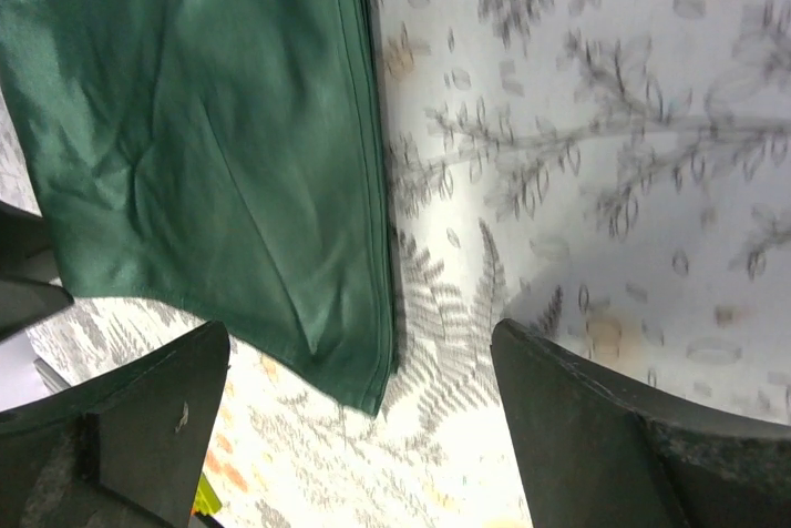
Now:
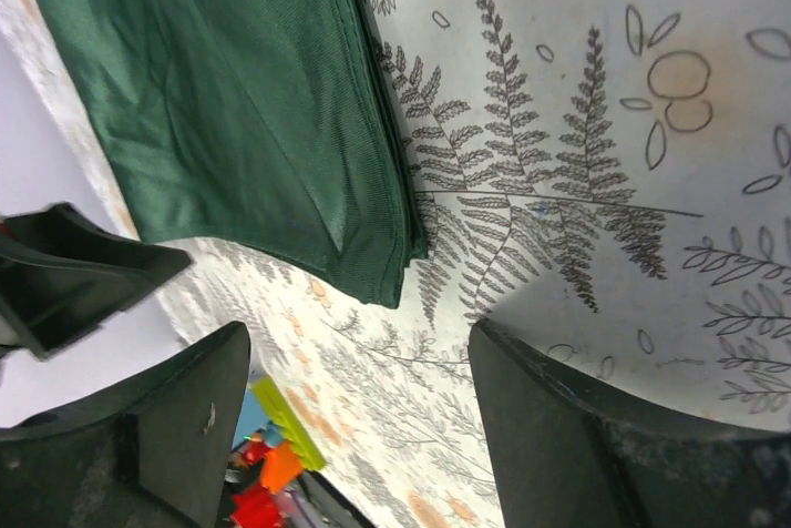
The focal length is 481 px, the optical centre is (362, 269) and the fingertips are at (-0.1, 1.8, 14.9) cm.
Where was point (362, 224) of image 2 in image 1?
[344, 338]
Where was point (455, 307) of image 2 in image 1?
[411, 411]
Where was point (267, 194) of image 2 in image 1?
[239, 286]
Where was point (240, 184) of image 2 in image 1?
[209, 270]
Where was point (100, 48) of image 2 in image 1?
[61, 106]
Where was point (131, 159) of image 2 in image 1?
[71, 214]
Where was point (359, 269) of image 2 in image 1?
[342, 379]
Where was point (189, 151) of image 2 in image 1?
[149, 223]
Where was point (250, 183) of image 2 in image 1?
[222, 272]
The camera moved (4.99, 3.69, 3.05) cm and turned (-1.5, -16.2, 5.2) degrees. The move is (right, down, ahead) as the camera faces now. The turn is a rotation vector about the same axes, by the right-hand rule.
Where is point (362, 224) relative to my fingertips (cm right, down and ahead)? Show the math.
In image 1: (344, 338)
Lens distortion: small
Without the rotation = (344, 338) rotated by (1.5, 16.2, -5.2) degrees = (488, 322)
Parallax in x = 488 - 362 = 126 px
Pixels from centre = 488 - 362 = 126 px
Depth = (focal length * move right - pixels from centre * move ahead) / parallax = (481 * 4.99 - 126 * 3.05) / 126 = (2400.19 - 384.3) / 126 = 2015.89 / 126 = 16.0 cm
Right of the camera = (x - centre x) * depth / focal length = (362 - 362) * 16.0 / 481 = 0.0 cm
Down from the camera = (y - centre y) * depth / focal length = (224 - 269) * 16.0 / 481 = -1.5 cm
Offset = (right, down, depth) - fingertips = (0.0, -1.5, 16.0) - (-0.1, 1.8, 14.9) = (0.1, -3.3, 1.1) cm
Is that point where the fingertips would close? no
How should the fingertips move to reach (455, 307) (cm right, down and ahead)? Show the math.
In image 1: (411, 411)
Lens distortion: small
Without the rotation = (411, 411) rotated by (1.5, 16.2, -5.2) degrees = (569, 396)
Parallax in x = 569 - 455 = 114 px
Pixels from centre = 569 - 362 = 207 px
Depth = (focal length * move right - pixels from centre * move ahead) / parallax = (481 * 4.99 - 207 * 3.05) / 114 = (2400.19 - 631.35) / 114 = 1768.84 / 114 = 15.5 cm
Right of the camera = (x - centre x) * depth / focal length = (455 - 362) * 15.5 / 481 = 3.0 cm
Down from the camera = (y - centre y) * depth / focal length = (307 - 269) * 15.5 / 481 = 1.2 cm
Offset = (right, down, depth) - fingertips = (3.0, 1.2, 15.5) - (-0.1, 1.8, 14.9) = (3.1, -0.6, 0.6) cm
Is that point where the fingertips would close? maybe
